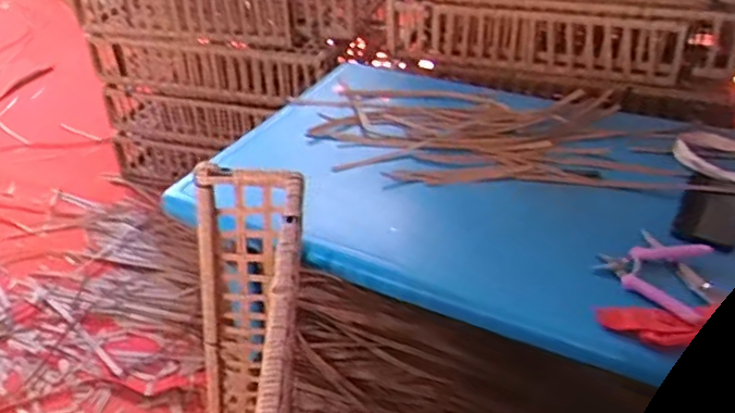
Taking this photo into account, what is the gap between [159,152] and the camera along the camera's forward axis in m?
2.019

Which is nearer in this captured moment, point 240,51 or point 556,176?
point 556,176

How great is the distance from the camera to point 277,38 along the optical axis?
160.5 cm

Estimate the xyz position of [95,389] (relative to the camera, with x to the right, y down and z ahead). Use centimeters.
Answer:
(-59.1, 39.8, 138.8)

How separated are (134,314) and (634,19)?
1301mm

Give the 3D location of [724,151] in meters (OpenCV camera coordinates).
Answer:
(0.571, -0.088, 1.022)

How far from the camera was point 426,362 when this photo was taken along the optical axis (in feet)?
4.194

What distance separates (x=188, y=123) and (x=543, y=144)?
3.659ft

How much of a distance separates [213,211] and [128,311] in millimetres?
865

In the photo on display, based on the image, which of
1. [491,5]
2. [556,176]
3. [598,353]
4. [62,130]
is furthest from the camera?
[62,130]

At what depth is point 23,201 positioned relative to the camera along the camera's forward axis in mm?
2036

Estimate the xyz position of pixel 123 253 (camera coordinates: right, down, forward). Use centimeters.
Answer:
(-67.2, 13.0, 176.1)

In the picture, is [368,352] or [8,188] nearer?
[368,352]

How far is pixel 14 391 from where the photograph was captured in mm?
1399

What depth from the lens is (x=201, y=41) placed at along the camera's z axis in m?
1.661

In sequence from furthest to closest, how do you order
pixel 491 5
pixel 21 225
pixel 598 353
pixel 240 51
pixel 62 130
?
pixel 62 130 → pixel 21 225 → pixel 240 51 → pixel 491 5 → pixel 598 353

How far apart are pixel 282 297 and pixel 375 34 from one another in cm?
156.5

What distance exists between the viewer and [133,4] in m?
1.728

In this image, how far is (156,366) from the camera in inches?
56.68

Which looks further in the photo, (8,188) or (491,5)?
(8,188)

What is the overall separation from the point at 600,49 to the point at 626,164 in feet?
1.009

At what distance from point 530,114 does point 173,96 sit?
108.6cm

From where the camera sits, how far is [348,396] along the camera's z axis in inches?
51.12
